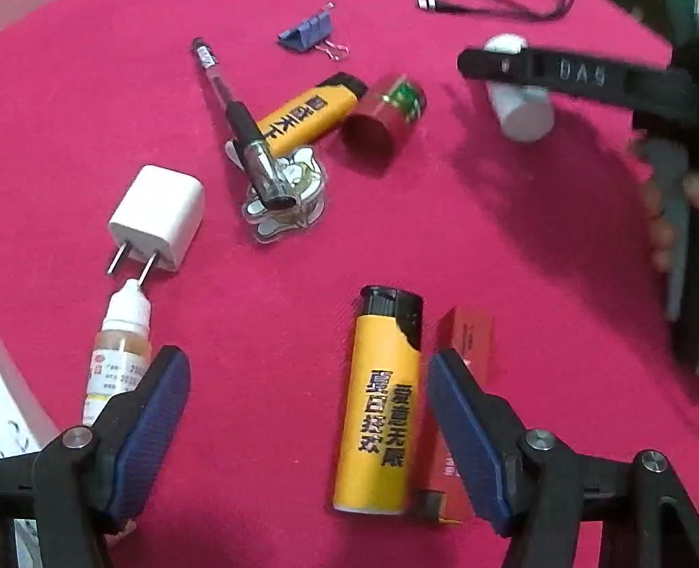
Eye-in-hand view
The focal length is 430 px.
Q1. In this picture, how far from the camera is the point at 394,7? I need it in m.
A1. Approximately 0.273 m.

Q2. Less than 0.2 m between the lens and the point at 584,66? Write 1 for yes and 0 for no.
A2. 1

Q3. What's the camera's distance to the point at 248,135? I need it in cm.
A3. That's 16.3 cm.

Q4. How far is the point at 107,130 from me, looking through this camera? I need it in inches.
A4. Approximately 7.1 in.

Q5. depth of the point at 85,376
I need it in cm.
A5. Roughly 13.2 cm.

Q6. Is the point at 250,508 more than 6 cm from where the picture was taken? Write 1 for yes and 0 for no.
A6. 1

